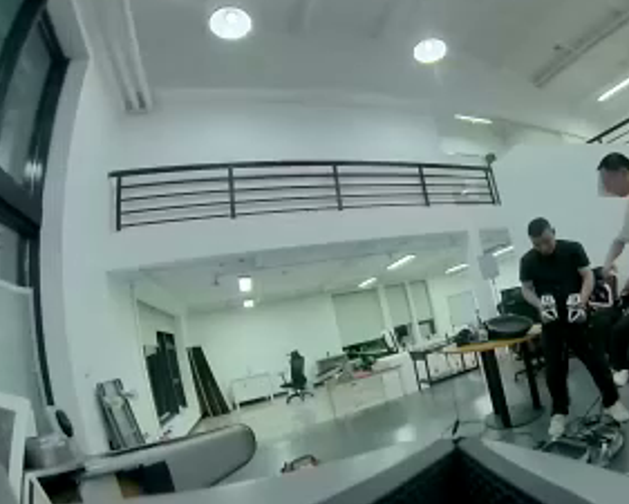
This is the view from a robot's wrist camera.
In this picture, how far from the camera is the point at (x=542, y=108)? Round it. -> about 6.4 m
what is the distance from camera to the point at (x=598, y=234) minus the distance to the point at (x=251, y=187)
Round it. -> about -1.6 m
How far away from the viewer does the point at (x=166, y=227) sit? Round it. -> about 4.6 m
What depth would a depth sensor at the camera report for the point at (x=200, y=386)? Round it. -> about 8.6 m
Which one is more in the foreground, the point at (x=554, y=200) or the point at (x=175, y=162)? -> the point at (x=554, y=200)
